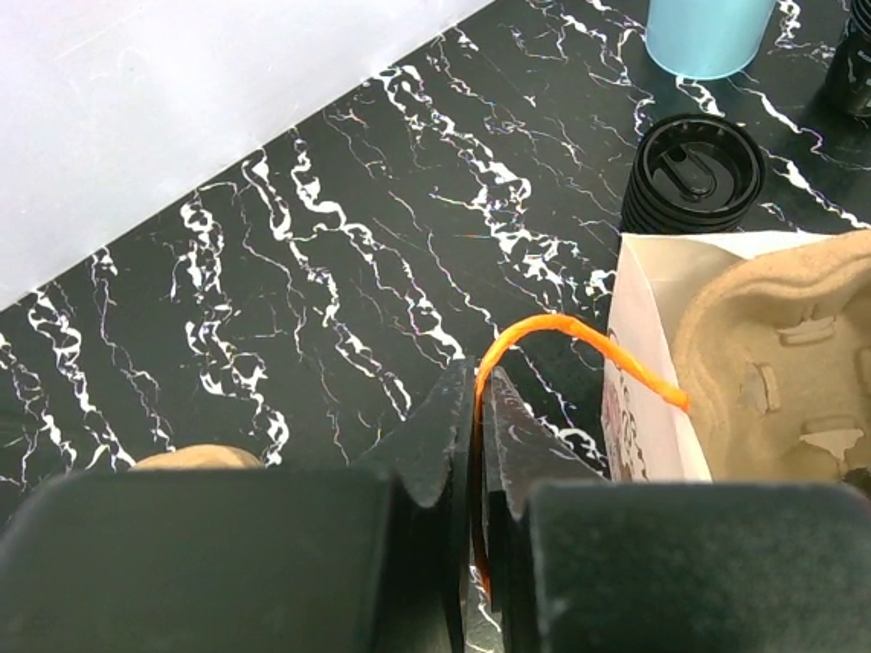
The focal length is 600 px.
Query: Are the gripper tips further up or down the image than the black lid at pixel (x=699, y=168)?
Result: The gripper tips are further down in the image.
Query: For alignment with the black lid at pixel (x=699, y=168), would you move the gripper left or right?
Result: Right, that's it.
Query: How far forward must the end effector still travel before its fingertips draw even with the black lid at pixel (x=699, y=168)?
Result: Looks like 27.5 centimetres.
